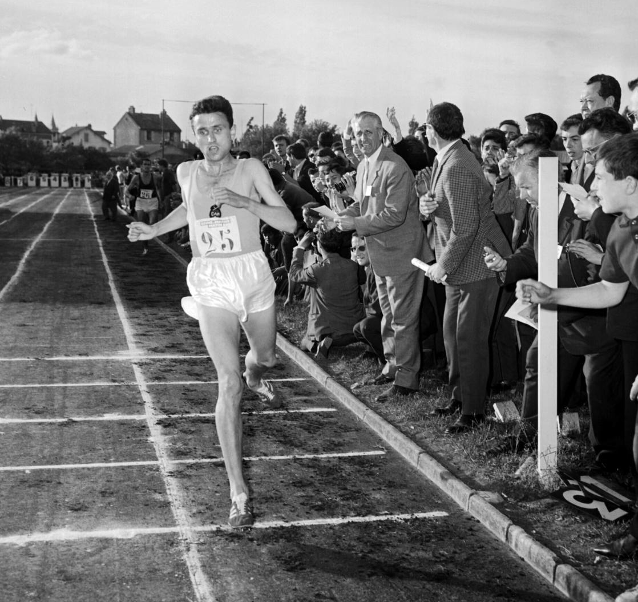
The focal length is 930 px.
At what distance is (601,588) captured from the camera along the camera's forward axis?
4379 mm

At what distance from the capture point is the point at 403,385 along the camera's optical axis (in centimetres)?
819

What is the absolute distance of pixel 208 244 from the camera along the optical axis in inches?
222

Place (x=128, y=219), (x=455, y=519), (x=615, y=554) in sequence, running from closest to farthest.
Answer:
(x=615, y=554)
(x=455, y=519)
(x=128, y=219)

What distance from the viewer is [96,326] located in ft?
40.6

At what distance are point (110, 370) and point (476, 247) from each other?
435 centimetres

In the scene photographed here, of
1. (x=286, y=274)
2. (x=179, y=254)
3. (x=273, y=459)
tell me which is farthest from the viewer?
(x=179, y=254)

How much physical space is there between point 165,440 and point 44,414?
1.29m

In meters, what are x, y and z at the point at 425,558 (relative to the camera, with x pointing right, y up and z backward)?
(0.57, -1.37, -4.94)

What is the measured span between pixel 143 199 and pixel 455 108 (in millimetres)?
17893

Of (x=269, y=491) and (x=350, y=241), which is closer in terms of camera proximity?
(x=269, y=491)

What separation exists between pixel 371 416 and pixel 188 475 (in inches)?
74.5

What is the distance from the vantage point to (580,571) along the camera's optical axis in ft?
15.0

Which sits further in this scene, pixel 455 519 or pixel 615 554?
pixel 455 519

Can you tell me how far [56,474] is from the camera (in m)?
6.22

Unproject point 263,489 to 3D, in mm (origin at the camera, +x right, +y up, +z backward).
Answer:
(-359, -1218, -6009)

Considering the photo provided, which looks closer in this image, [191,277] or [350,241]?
[191,277]

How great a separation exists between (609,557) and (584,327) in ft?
5.34

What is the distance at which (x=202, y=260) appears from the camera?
18.6ft

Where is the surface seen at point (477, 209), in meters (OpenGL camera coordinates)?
(1.23, 0.71, -7.15)

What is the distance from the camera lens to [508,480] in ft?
19.5

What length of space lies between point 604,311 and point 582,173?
112cm

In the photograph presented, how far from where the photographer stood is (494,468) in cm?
620
